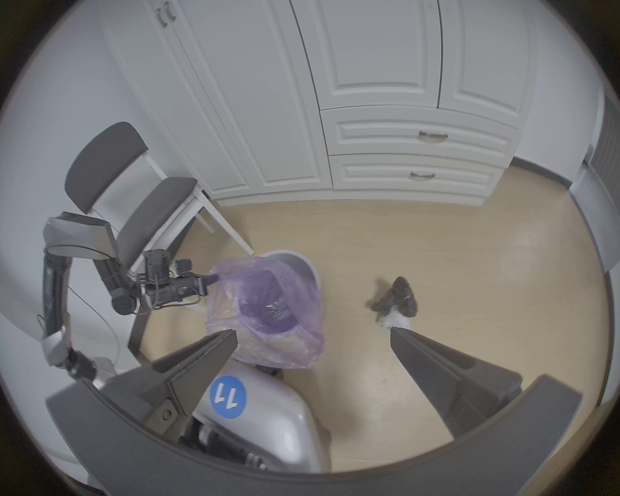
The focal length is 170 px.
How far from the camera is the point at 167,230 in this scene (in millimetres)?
405

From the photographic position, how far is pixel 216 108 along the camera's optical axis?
0.485 metres

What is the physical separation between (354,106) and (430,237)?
58.6 cm

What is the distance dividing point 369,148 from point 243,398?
2.745 ft

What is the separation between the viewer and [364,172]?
0.663 m

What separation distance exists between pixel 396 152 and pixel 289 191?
1.778ft

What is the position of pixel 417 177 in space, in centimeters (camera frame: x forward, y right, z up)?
(61.2, 46.3, 30.5)

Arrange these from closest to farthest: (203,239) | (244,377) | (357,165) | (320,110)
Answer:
(244,377), (320,110), (357,165), (203,239)

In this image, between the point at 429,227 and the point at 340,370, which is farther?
the point at 429,227

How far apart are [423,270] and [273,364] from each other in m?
0.594

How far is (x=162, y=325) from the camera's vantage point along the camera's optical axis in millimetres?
686

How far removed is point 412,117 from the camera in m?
0.413

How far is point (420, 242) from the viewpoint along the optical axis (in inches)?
24.46

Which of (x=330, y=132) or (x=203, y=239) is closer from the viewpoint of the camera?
(x=330, y=132)

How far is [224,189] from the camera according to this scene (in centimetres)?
90.4

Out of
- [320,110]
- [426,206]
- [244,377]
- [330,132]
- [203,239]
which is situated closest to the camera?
[244,377]

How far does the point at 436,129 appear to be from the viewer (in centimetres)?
41.5

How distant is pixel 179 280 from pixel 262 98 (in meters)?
0.625

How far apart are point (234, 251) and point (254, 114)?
63.3 cm

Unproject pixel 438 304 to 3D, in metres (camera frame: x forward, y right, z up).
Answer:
(0.486, 0.455, -0.197)

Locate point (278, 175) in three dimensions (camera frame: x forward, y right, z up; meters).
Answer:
(0.768, -0.149, 0.352)

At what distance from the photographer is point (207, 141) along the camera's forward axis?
625mm

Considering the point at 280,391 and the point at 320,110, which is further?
the point at 320,110
